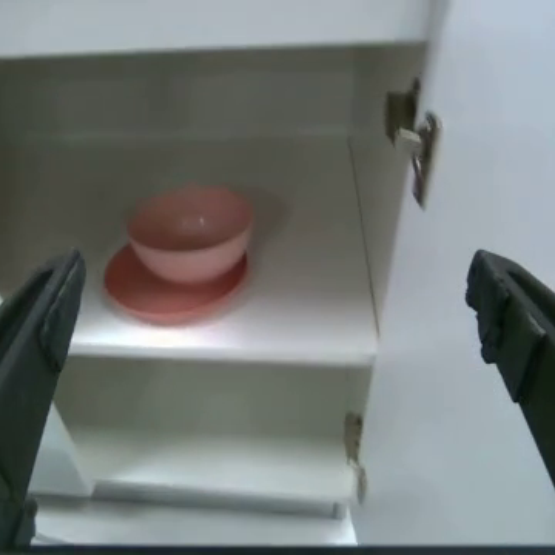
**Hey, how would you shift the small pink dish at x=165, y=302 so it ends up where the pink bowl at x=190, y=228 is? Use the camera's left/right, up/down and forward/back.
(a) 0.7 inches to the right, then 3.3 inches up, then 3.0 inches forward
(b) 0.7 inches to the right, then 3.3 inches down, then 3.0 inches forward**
(a) 0.7 inches to the right, then 3.3 inches up, then 3.0 inches forward

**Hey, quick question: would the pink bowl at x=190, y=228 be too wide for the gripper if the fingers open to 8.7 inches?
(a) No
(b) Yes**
(a) No

